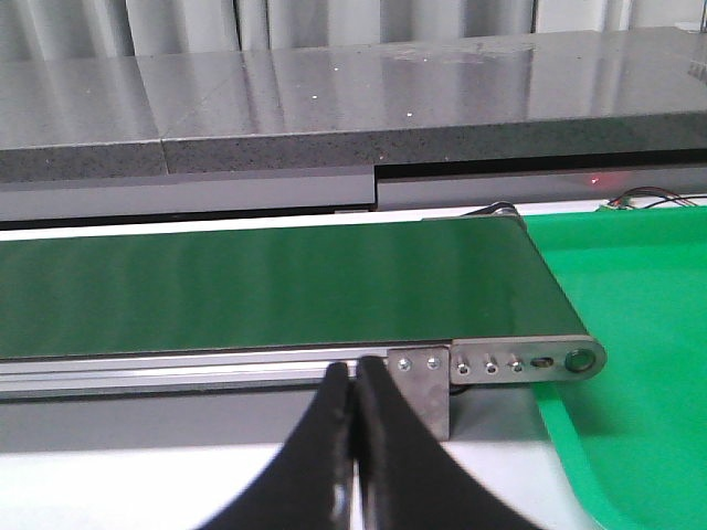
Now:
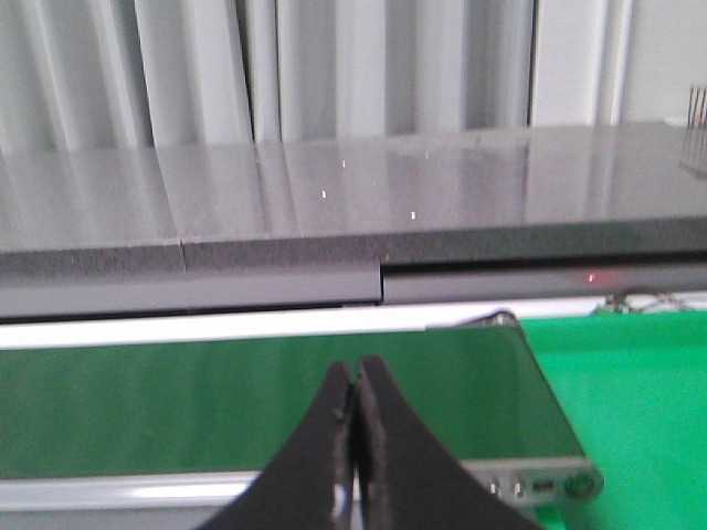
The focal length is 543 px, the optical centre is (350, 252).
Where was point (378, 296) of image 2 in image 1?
[372, 201]
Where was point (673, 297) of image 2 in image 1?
[678, 196]
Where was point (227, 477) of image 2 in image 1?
[213, 357]
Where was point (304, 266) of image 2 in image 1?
[294, 167]
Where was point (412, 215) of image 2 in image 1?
[409, 114]
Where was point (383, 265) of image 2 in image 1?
[378, 166]
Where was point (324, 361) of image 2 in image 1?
[315, 251]
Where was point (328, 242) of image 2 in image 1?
[319, 141]
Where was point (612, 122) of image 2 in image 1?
[621, 27]
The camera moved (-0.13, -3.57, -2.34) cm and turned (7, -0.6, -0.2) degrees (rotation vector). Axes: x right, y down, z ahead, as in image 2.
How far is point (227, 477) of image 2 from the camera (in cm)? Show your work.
Same point in image 1: (213, 357)
Lens distortion: small
Without the rotation = (213, 357) rotated by (-7, 0.6, 0.2) degrees = (214, 427)
Parallax in y = 427 - 477 = -50 px
Pixels from centre = 427 - 252 = 175 px
Depth = (focal length × move down - pixels from centre × move ahead) / parallax = (543 × (-3.57) - 175 × (-2.34)) / (-50) = (-1938.51 - (-409.5)) / (-50) = -1529.01 / (-50) = 30.6 cm
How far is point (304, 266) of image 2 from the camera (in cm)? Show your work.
Same point in image 1: (294, 167)
Lens distortion: small
Without the rotation = (294, 167) rotated by (-7, 0.6, 0.2) degrees = (301, 234)
Parallax in y = 234 - 266 = -32 px
Pixels from centre = 234 - 252 = -18 px
Depth = (focal length × move down - pixels from centre × move ahead) / parallax = (543 × (-3.57) - (-18) × (-2.34)) / (-32) = (-1938.51 - 42.12) / (-32) = -1980.63 / (-32) = 61.9 cm
